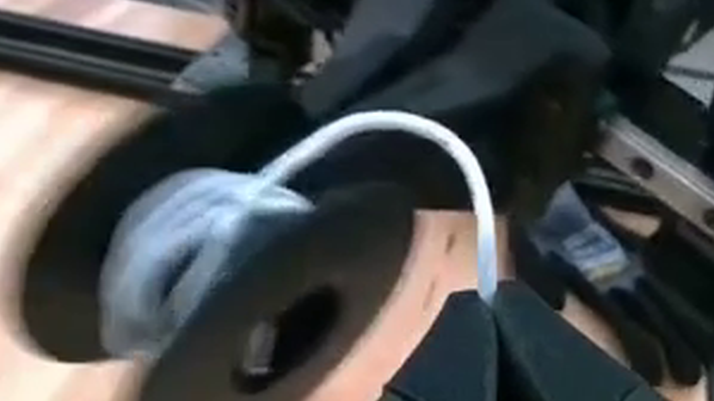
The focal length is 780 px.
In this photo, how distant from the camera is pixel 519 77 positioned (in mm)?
173

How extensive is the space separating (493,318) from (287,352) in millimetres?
57

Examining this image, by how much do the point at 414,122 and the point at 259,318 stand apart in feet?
0.207

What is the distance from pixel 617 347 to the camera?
48.7 cm

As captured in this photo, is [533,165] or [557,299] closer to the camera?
[533,165]

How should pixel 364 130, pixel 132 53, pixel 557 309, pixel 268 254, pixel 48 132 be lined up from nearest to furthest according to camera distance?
pixel 268 254 → pixel 364 130 → pixel 557 309 → pixel 48 132 → pixel 132 53

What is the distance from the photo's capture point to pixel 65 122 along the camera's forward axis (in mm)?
647

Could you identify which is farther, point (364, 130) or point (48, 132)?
point (48, 132)

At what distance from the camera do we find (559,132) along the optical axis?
0.586 feet

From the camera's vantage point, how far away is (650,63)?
0.625 ft

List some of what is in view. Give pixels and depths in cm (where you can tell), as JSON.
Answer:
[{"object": "reel", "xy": [225, 254], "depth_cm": 12.2}, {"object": "cord", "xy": [483, 263]}]

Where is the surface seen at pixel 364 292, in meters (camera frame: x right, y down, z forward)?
(0.002, 0.018, 0.150)

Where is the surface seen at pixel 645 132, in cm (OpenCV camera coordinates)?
(7.0, -1.6, 18.2)

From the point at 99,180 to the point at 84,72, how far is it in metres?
0.600

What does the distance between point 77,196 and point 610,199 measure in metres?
0.525

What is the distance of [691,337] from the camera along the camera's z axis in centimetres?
48.0

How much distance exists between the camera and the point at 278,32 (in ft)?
2.027

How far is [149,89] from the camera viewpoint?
67.4 centimetres
